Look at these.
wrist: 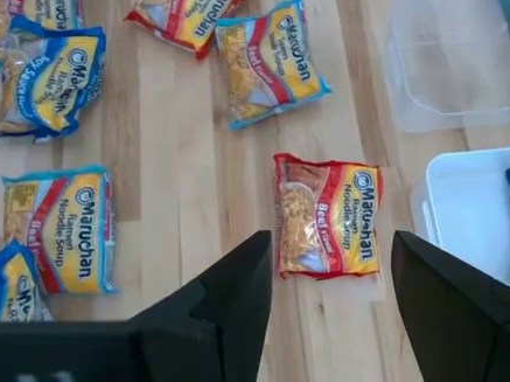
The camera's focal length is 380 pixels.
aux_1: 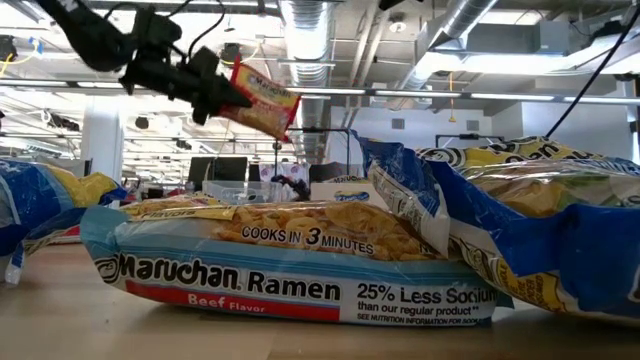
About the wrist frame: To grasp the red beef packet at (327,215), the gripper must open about 104 mm.
